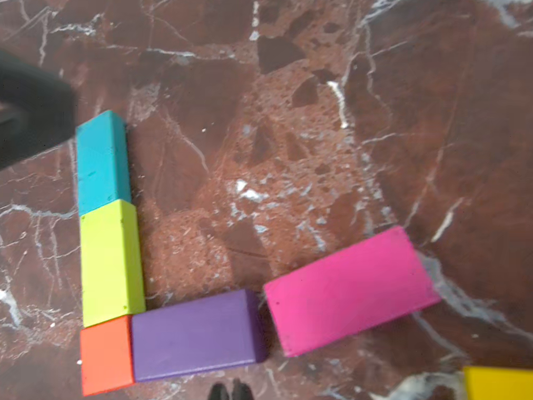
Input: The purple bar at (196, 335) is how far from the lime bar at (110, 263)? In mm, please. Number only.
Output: 62
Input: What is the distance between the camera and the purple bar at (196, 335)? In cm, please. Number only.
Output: 16
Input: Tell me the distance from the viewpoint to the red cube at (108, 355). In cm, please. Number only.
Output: 17
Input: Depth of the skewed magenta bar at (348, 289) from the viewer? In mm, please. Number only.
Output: 140
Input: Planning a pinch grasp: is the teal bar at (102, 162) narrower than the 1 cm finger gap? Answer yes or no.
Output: No
